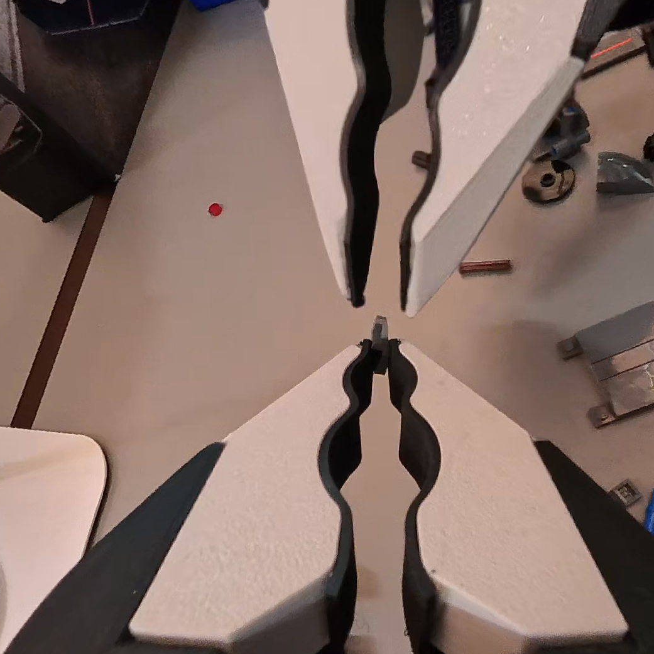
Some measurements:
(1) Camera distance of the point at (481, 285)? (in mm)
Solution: approximately 239 mm
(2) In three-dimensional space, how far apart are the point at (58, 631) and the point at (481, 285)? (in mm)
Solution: approximately 215 mm
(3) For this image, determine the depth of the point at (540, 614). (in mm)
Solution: approximately 57 mm
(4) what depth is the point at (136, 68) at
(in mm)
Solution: approximately 427 mm
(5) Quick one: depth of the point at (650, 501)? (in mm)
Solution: approximately 164 mm
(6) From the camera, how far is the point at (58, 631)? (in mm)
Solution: approximately 63 mm
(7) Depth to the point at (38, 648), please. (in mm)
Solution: approximately 61 mm
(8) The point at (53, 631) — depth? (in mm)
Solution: approximately 63 mm
